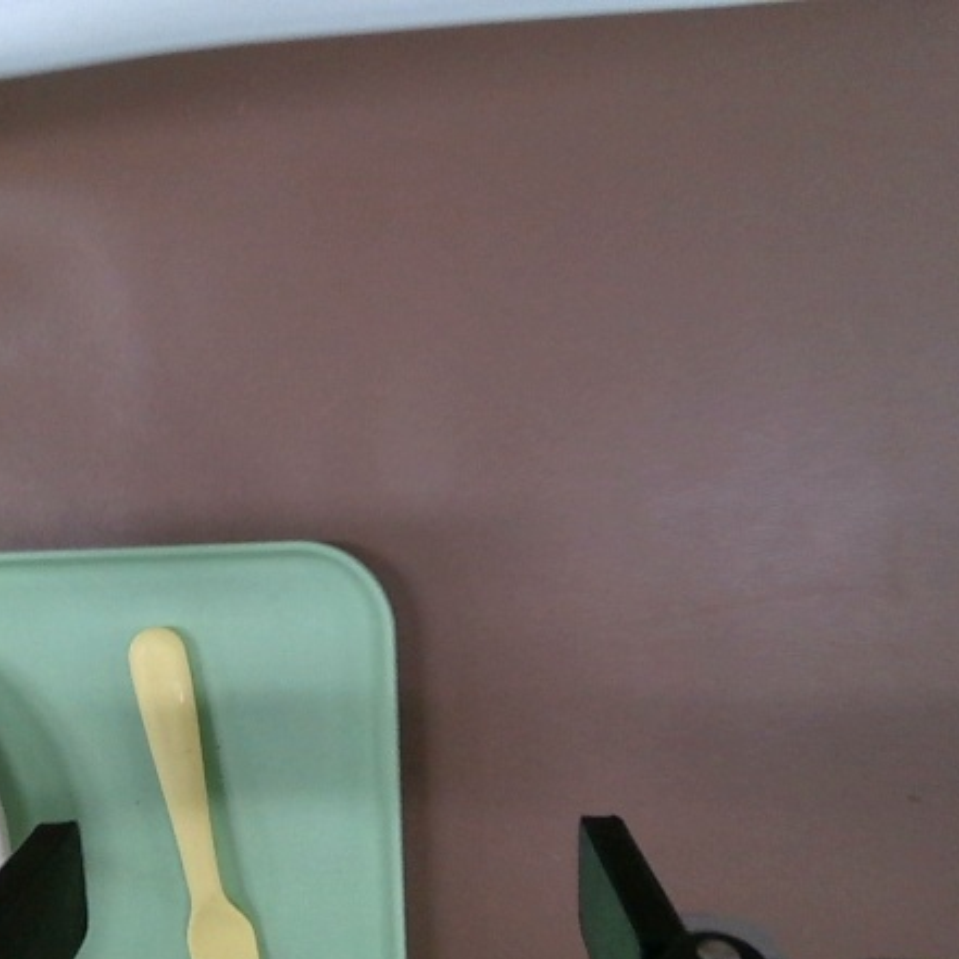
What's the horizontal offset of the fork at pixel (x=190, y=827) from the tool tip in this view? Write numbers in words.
left six centimetres
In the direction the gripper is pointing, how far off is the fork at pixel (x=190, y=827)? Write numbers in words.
fifteen centimetres
